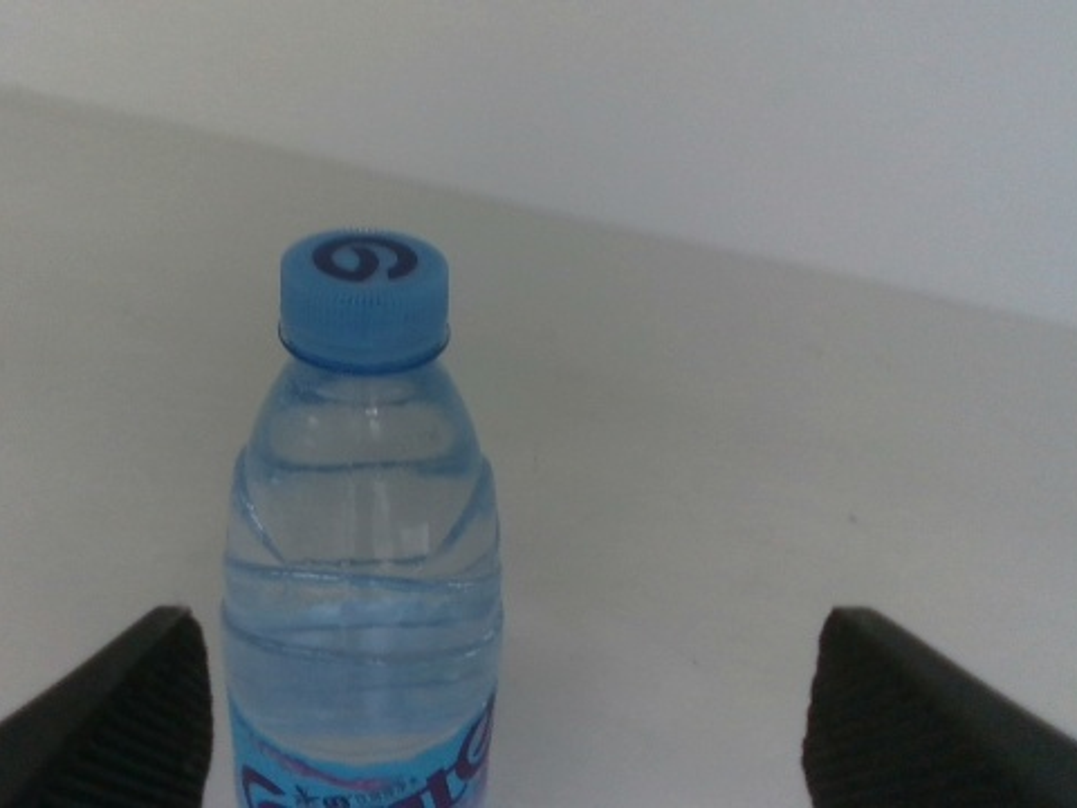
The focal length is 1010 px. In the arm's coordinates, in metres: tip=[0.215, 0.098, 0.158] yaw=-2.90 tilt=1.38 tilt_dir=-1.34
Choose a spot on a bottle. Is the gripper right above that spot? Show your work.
Bottle: at (369, 559)
Spot straight below the gripper: below the picture
Offset right in the picture ≈ -0.022 m
Offset up in the picture ≈ 0.064 m
Picture right, in the arm's axes = (cos(yaw), sin(yaw)) = (cos(-2.90), sin(-2.90)) = (-0.971, -0.239)
Picture up, in the arm's axes = (-sin(yaw), cos(yaw)) = (0.239, -0.971)
Move = offset right × picture right + offset up × picture up = -0.022 × (-0.971, -0.239) + 0.064 × (0.239, -0.971) = (0.037, -0.057) m
New position = tip + move = (0.215, 0.098) + (0.037, -0.057) = (0.252, 0.041) m
Length of the move = √(0.037² + (-0.057)²) = 0.068 m
Lined up (within 0.02 m)? 0.068 ≥ 0.02, so no
